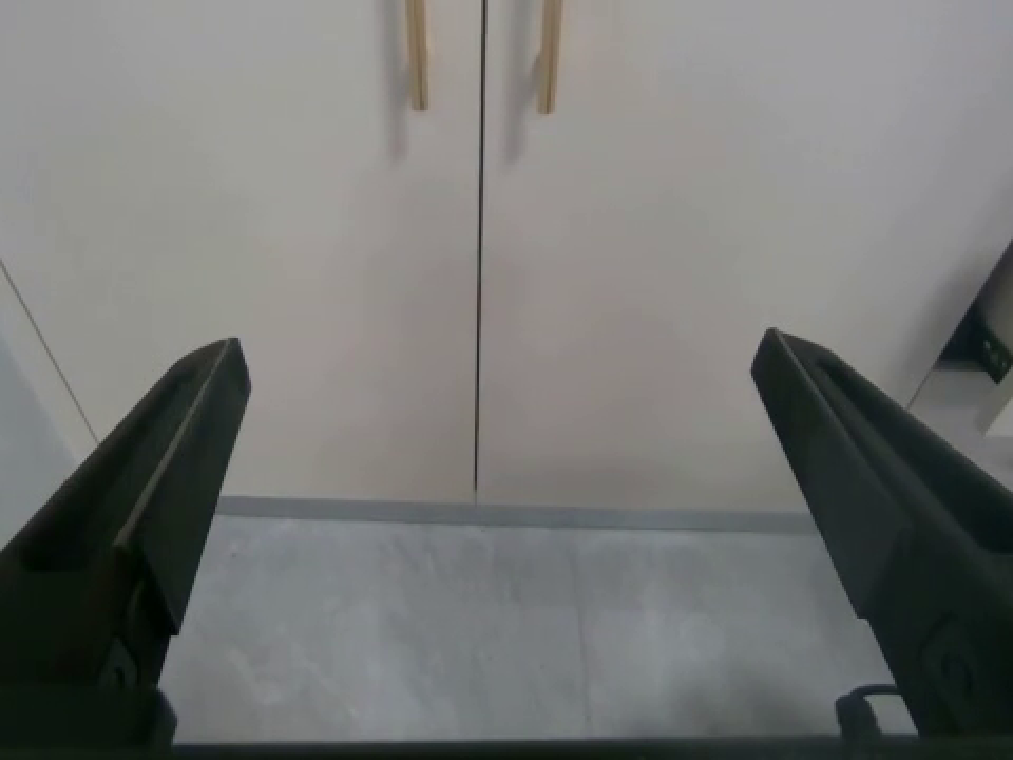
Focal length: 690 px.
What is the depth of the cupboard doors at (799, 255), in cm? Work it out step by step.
True size ≈ 40.4 cm
Edge pixels: (484, 255), (1001, 255)
Apparent size = 1001 - 484 = 517 px
Distance from the camera = focal length * true size / apparent size = 690 * 40.4 / 517 = 53.9 cm
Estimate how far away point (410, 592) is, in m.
0.810
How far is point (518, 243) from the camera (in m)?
0.543
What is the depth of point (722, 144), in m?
0.482
